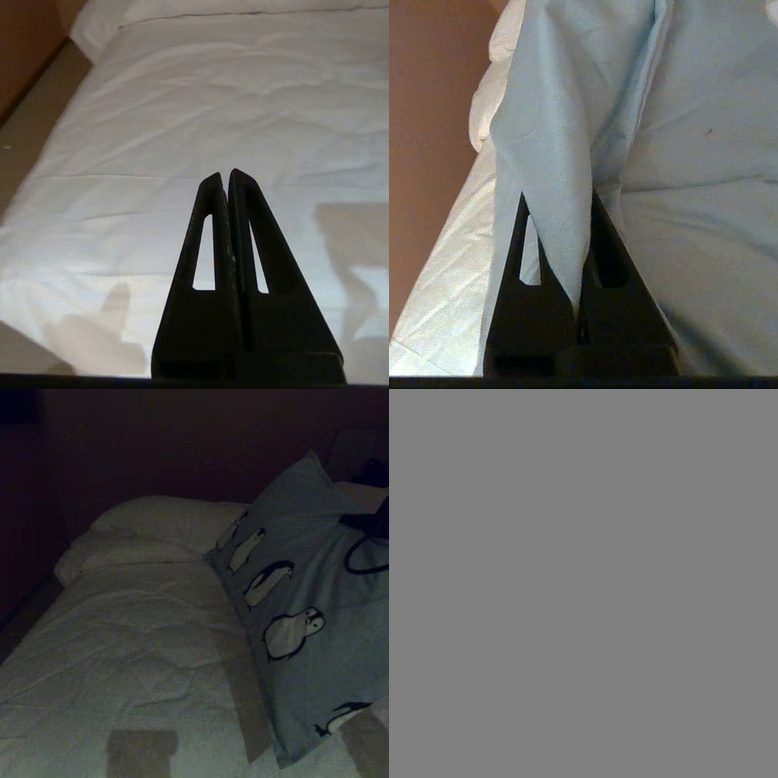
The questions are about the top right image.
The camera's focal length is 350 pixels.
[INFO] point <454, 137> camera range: 6.1 feet.
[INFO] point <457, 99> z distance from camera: 6.3 feet.
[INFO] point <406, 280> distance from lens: 5.2 feet.
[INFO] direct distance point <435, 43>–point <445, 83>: 0.7 feet.
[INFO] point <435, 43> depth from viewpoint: 6.0 feet.
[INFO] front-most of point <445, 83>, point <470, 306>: Point <470, 306>.
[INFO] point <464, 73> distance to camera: 6.4 feet.
